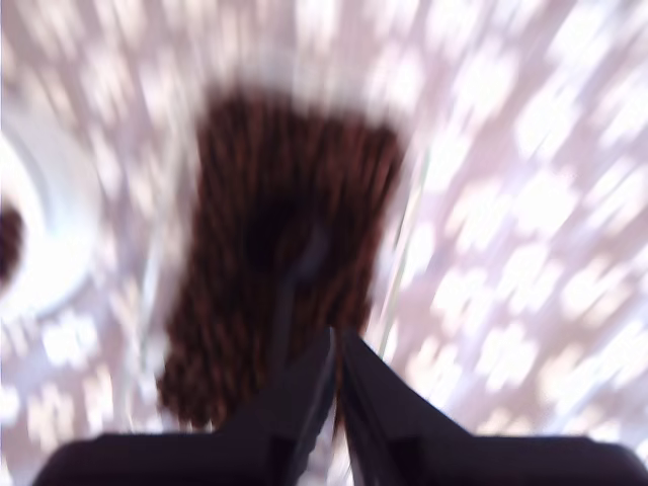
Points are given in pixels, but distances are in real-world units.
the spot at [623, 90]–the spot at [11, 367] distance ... 16 inches
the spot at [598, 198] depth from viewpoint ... 10 inches
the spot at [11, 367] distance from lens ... 11 inches
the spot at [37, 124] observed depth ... 10 inches
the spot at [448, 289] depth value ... 11 inches
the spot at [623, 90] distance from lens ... 10 inches
